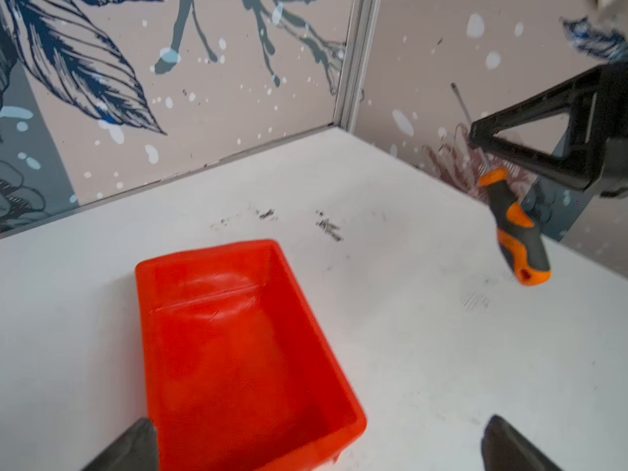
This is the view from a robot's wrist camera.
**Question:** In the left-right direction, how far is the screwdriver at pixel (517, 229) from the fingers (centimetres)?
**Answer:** right by 13.9 centimetres

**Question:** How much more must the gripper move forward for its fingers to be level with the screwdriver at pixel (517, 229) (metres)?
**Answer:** roughly 0.142 metres

